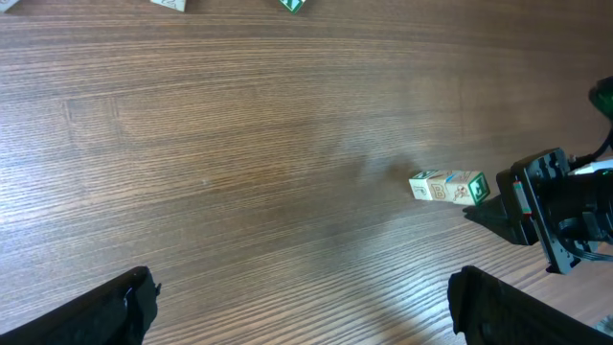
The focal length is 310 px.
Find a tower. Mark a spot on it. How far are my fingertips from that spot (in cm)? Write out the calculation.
Where the fingertips would meet: at (304, 283), depth ≈ 9.5 cm
Tower: at (448, 187), depth ≈ 36.3 cm
Forward = object depth - fingertip depth = 36.3 - 9.5 = 26.8 cm
Right of the fingertips ≈ 16.7 cm
Down from the fingertips ≈ -1.7 cm
Straight-line distance = √(forward² + right² + down²) = √(26.8² + 16.7² + (-1.7)²) = 31.6 cm
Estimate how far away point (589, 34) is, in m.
0.601
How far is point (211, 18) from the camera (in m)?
0.317
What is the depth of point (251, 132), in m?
0.332
